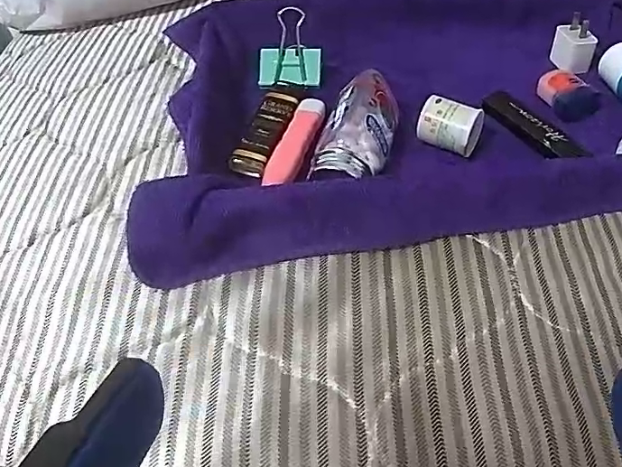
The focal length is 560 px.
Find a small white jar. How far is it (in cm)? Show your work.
Position in the image: (449, 125)
Edges: (418, 115), (479, 135)
Size in pixels = sqrt((479 - 418)^2 + (135 - 115)^2) = 64 px
Real size ≈ 3.7 cm
Distance = focal length * real size / size in pixels = 560 * 3.7 / 64 = 32.4 cm
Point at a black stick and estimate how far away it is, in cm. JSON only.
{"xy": [533, 125], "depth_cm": 33.2}
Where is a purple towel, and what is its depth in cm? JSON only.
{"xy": [441, 202], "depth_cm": 27.0}
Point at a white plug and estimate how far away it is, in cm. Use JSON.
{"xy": [574, 45], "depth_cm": 37.9}
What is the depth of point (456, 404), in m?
0.226
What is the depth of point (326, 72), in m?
0.376
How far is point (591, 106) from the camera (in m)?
0.357
